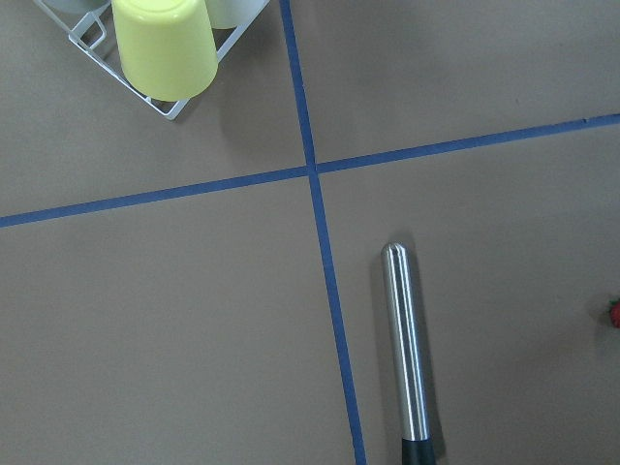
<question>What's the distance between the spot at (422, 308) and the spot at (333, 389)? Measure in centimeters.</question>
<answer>~11.2 cm</answer>
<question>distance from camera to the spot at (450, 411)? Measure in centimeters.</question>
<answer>~41.2 cm</answer>
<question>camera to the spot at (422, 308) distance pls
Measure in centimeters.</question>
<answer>~42.0 cm</answer>
